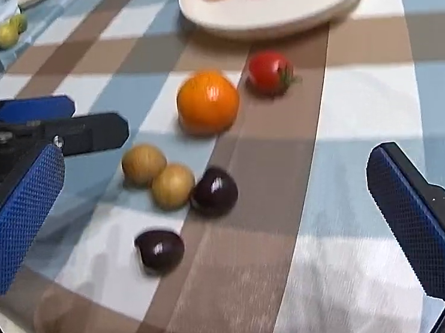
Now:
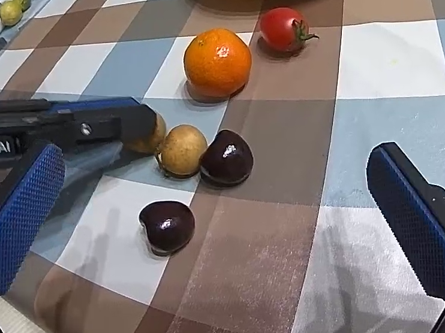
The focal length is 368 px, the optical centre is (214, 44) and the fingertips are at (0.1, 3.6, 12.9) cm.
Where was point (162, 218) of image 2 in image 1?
[154, 243]
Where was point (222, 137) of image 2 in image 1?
[210, 172]
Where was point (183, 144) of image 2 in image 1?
[174, 178]
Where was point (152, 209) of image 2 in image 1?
[145, 236]
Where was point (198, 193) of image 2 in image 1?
[187, 222]
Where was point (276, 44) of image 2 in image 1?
[262, 86]
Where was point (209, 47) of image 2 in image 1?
[200, 87]
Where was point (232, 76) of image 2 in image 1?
[220, 115]
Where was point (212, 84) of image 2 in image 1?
[201, 121]
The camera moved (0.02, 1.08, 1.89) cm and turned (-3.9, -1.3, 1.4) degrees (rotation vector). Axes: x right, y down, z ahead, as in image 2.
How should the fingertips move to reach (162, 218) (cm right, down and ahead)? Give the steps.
Same point in image 1: (154, 243)
Lens distortion: too large to triangulate
Depth by eye ≈ 15.3 cm
Right of the camera ≈ -2.4 cm
Down from the camera ≈ 8.0 cm
From the fingertips = (right, down, depth) − fingertips = (-2.4, 8.0, 15.3) − (0.1, 3.6, 12.9) = (-2.5, 4.4, 2.4) cm
If I closed now, would that point be between the fingertips? no
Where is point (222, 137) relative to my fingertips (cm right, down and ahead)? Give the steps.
Same point in image 1: (210, 172)
Lens distortion: small
Without the rotation = (210, 172) rotated by (3.9, 1.3, -1.4) degrees = (221, 144)
Shift in y = 144 − 137 = 7 px, too small to triangulate
Depth by eye ≈ 18.1 cm
Right of the camera = (x − centre x) × depth / focal length = (222 − 214) × 18.1 / 368 = 0.4 cm
Down from the camera = (y − centre y) × depth / focal length = (137 − 44) × 18.1 / 368 = 4.6 cm
From the fingertips = (right, down, depth) − fingertips = (0.4, 4.6, 18.1) − (0.1, 3.6, 12.9) = (0.3, 1.0, 5.2) cm
If I closed now, would that point be between the fingertips? no
